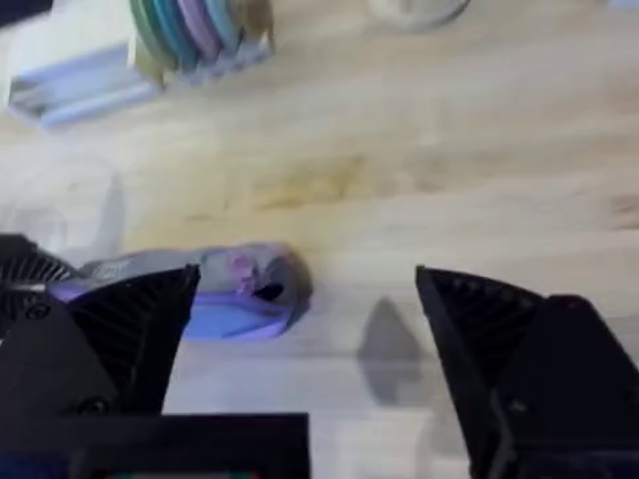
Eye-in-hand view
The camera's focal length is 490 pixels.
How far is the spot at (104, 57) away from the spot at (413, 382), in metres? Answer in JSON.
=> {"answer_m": 0.458}
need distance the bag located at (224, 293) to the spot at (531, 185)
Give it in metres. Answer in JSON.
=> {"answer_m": 0.253}
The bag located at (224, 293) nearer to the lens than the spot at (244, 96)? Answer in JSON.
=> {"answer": true}
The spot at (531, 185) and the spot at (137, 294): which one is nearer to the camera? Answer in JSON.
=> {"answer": "spot at (137, 294)"}
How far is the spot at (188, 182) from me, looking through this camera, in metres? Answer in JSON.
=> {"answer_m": 0.498}
